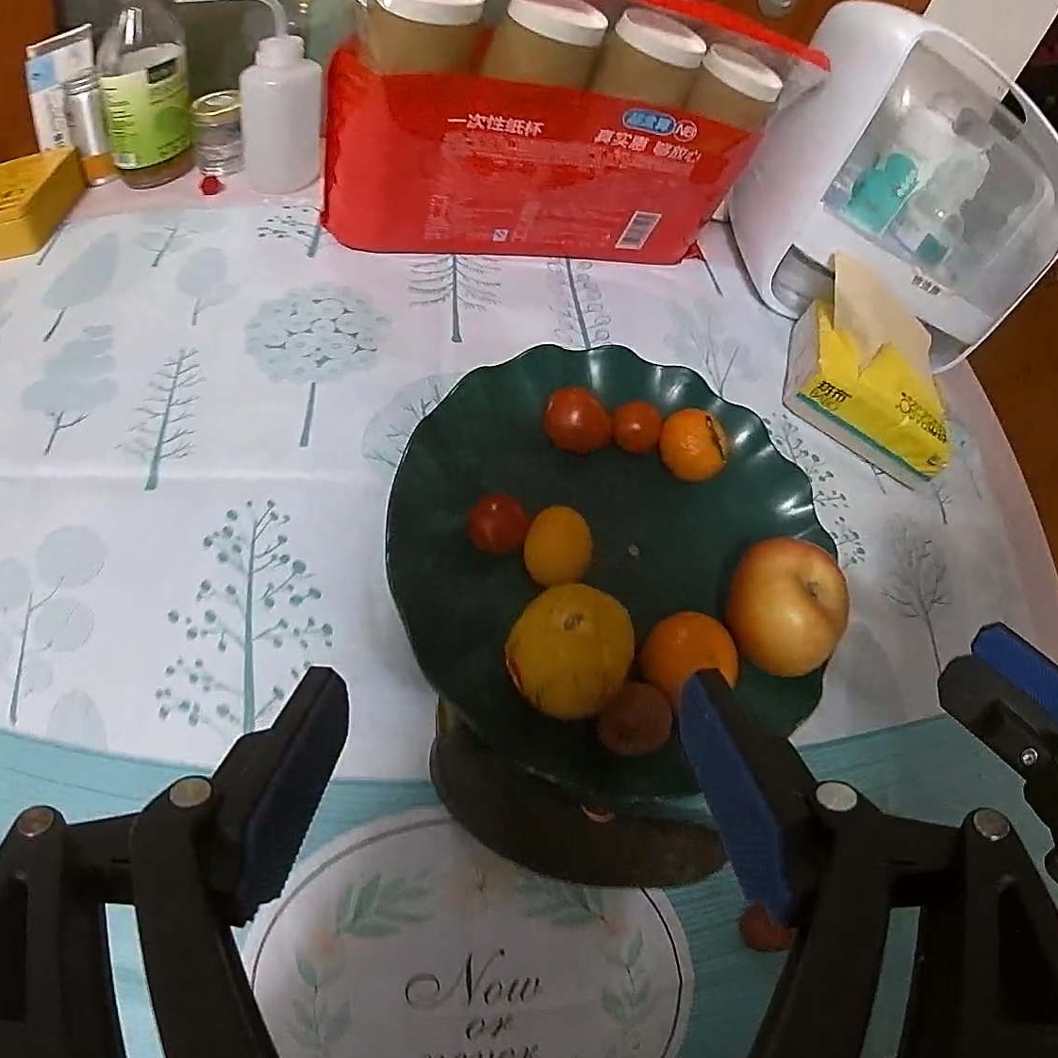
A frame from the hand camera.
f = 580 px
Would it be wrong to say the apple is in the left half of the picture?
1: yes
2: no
1: yes

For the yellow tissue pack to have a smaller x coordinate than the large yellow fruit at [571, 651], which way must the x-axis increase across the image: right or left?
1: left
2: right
1: left

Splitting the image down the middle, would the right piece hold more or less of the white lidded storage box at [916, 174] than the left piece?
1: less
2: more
2: more

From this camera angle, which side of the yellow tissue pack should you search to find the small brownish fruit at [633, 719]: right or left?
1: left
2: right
1: left

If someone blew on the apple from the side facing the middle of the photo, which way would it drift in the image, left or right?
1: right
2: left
1: right

